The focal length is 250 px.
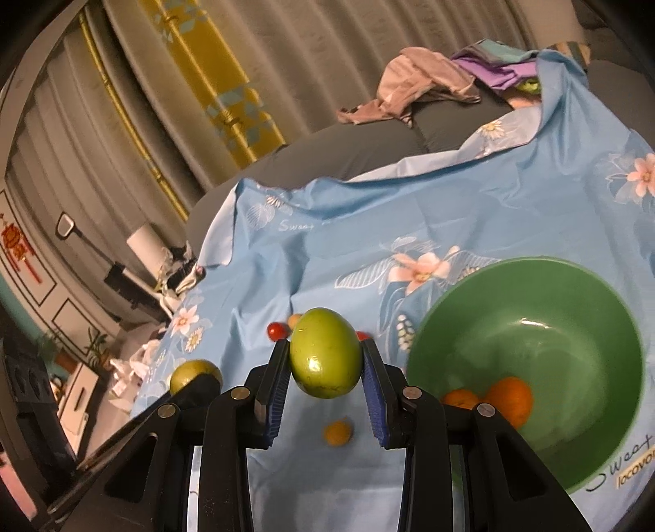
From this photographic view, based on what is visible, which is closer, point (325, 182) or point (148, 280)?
point (325, 182)

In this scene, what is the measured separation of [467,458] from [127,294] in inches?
61.93

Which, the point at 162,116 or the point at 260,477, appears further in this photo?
the point at 162,116

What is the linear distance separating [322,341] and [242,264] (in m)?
0.585

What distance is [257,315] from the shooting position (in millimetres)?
401

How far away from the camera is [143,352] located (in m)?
0.714

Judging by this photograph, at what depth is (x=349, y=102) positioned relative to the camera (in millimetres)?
806

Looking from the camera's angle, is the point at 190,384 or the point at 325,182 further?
the point at 325,182

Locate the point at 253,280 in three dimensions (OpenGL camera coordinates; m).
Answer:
(-0.150, 0.000, -0.504)

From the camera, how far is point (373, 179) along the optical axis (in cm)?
53.0

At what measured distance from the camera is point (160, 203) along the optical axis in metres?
1.067

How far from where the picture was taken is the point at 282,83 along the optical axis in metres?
0.759

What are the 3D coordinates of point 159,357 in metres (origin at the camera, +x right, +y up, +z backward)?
(-0.404, -0.185, -0.494)

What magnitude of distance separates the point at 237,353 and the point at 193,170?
3.082 feet

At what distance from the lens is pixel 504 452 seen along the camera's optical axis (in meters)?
0.047

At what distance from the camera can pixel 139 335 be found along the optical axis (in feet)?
5.646

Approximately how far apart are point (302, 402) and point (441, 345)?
0.171 m

